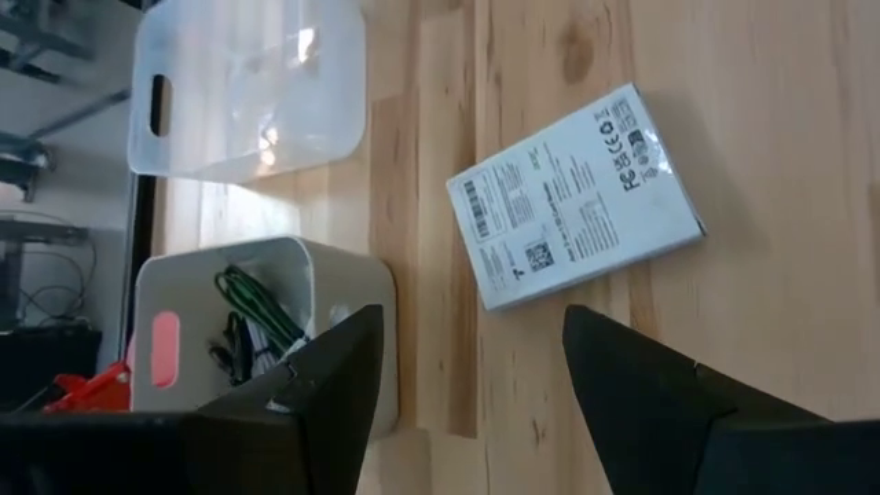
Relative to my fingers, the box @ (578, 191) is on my right.
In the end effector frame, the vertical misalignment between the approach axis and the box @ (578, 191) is 6 mm up.
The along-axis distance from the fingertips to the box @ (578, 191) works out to 132 mm.
